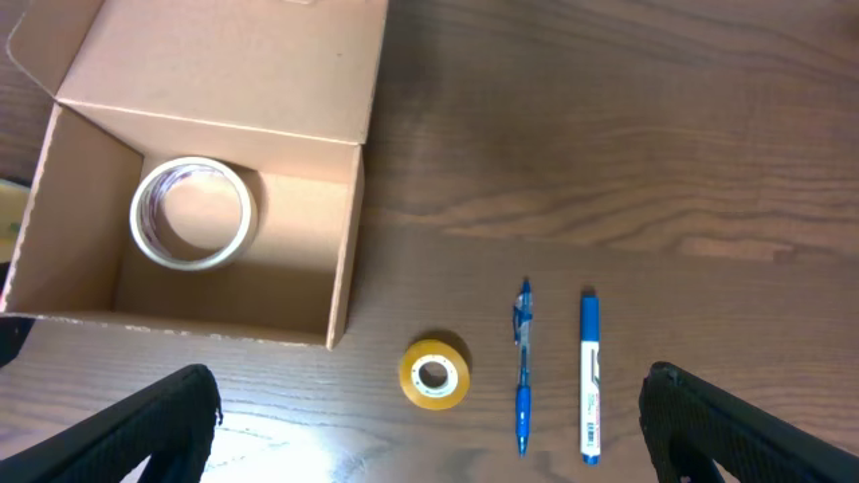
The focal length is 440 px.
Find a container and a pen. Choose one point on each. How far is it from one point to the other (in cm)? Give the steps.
Container: at (81, 290), depth ≈ 31.3 cm
Pen: at (522, 369), depth ≈ 37.2 cm
Difference across the image ≈ 34.1 cm
Depth difference = 37.2 − 31.3 = 5.9 cm
Distance = √(difference across the image² + depth difference²) = √(34.1² + 5.9²) = 34.6 cm
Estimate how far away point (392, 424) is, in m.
0.360
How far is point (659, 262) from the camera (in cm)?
40.3
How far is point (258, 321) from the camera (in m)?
0.355
